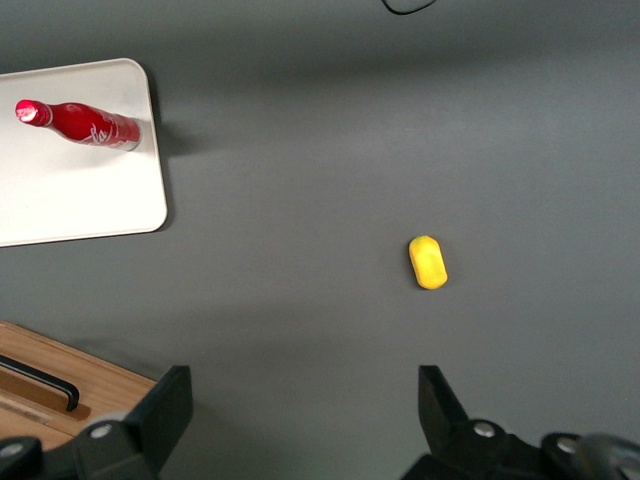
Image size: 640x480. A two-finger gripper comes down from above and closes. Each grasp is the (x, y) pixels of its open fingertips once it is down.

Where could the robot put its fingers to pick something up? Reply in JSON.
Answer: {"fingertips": [[405, 267], [445, 255]]}

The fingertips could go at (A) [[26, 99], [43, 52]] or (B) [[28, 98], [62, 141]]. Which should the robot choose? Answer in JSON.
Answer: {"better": "B", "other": "misses"}

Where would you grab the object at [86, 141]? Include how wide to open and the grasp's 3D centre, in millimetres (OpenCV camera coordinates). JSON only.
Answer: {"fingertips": [[44, 141], [62, 96]], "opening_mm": 58, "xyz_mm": [-322, -143, 453]}

